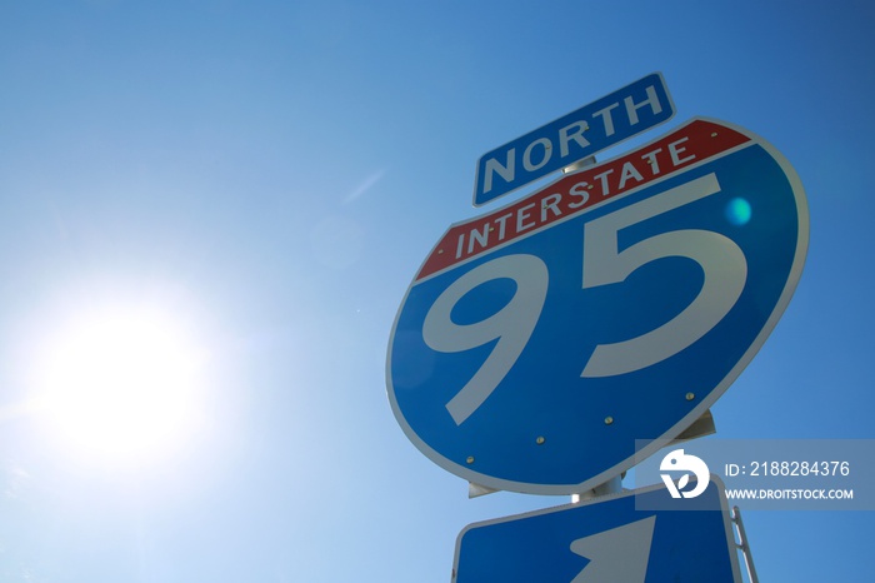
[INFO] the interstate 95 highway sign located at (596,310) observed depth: 1.30 m
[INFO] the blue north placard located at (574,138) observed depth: 1.89 m
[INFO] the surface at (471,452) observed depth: 1.24 m
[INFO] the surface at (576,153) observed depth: 1.85 m
